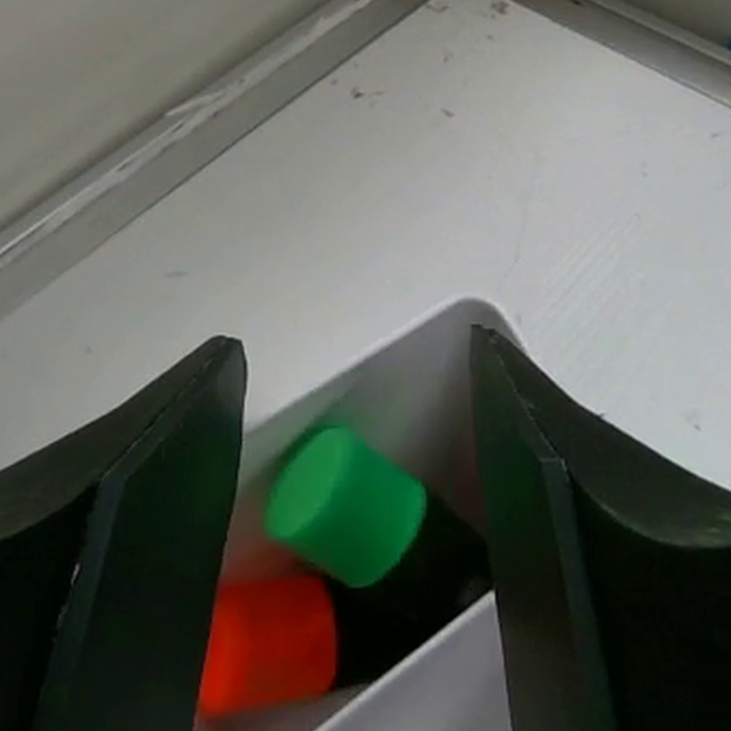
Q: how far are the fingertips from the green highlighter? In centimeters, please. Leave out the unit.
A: 3.7
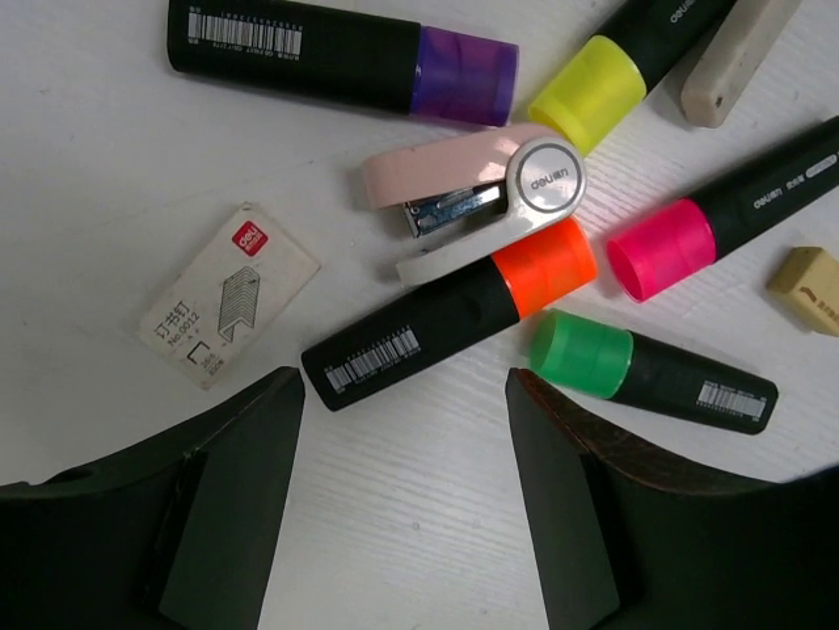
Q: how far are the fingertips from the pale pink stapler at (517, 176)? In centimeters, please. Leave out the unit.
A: 7.0
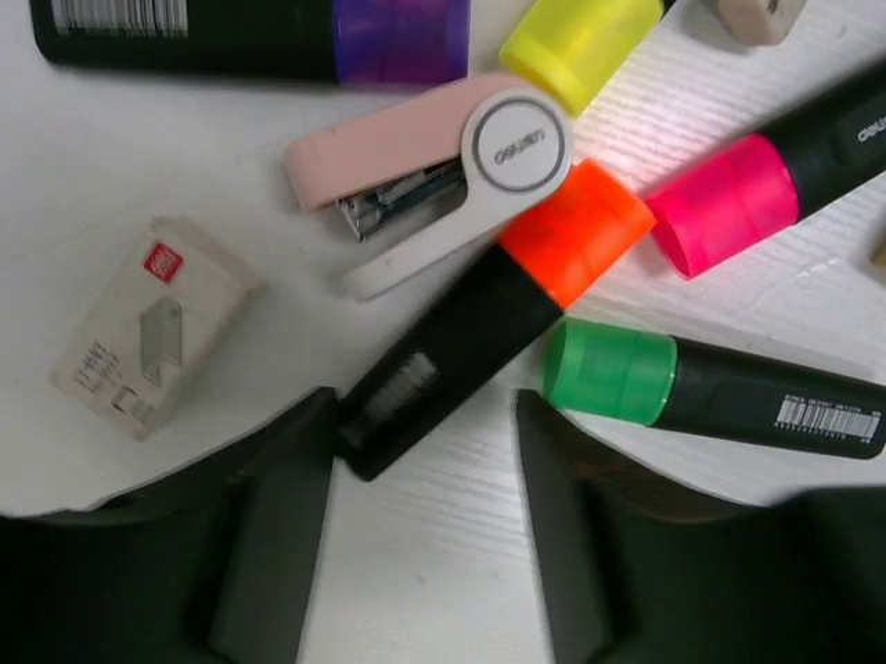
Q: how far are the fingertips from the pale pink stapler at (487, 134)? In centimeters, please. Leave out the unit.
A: 7.0
